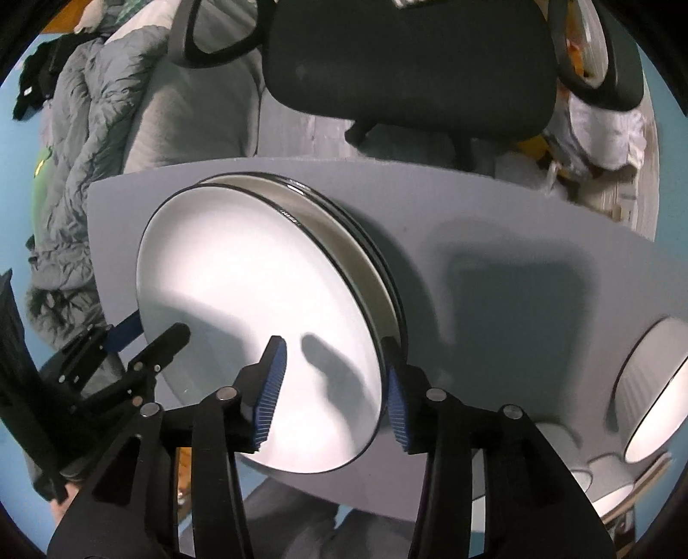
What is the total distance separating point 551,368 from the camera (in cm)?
12.2

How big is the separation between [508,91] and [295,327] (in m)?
0.381

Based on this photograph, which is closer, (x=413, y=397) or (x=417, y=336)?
(x=413, y=397)

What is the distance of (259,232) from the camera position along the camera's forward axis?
0.414ft

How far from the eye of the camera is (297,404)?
15.8 centimetres

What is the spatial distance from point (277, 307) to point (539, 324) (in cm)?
15.4

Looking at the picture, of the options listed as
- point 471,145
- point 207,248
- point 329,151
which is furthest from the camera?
point 329,151

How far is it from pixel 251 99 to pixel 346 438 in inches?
39.88

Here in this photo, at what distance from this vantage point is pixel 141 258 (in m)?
0.141

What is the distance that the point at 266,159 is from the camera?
0.146 meters

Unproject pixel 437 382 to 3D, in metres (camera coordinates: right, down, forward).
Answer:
(0.067, 0.067, 0.154)

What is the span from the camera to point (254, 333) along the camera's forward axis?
0.157 metres

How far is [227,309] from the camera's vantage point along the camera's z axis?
0.157m

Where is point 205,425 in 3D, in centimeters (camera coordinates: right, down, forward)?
(-3.7, 4.2, 6.1)

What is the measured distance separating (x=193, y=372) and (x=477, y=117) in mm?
420

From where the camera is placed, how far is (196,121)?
601 mm

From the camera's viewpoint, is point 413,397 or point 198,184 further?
point 198,184

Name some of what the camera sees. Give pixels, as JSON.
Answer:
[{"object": "grey padded coat", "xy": [81, 142]}]
